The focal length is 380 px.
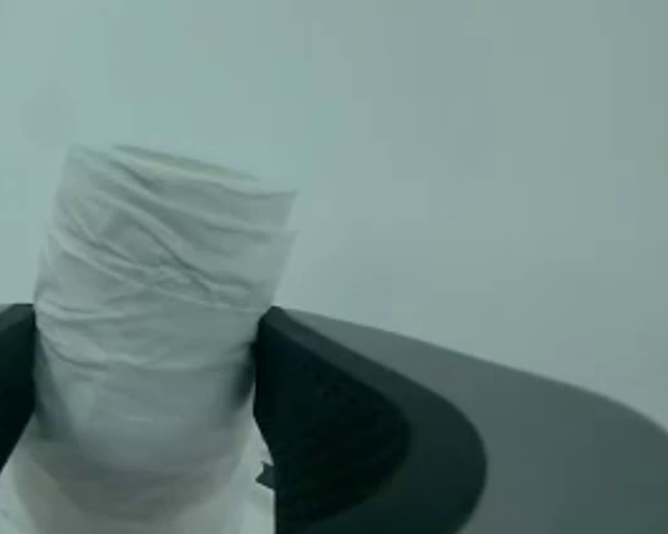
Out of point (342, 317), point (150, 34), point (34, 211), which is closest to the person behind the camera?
point (342, 317)

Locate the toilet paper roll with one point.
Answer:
(155,279)

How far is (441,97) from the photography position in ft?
1.098

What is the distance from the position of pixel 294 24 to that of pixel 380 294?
284 millimetres

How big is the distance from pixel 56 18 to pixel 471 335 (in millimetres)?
830

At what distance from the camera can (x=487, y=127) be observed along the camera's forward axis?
32.7cm

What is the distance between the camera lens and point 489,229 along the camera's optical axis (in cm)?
33.5

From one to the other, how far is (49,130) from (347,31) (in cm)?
54.4

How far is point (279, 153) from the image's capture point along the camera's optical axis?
0.385 meters

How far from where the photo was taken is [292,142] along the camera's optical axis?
38.0 cm

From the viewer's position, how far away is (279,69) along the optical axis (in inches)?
14.79

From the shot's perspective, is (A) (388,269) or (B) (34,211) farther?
(B) (34,211)

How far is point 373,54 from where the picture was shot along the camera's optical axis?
1.137 ft

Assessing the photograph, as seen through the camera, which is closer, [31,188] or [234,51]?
[234,51]

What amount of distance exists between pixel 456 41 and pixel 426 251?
181 millimetres

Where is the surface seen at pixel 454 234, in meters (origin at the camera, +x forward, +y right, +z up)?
(0.345, 0.099, 0.024)

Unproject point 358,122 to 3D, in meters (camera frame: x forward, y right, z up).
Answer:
(0.359, 0.028, 0.130)

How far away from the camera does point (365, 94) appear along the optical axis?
35.4cm
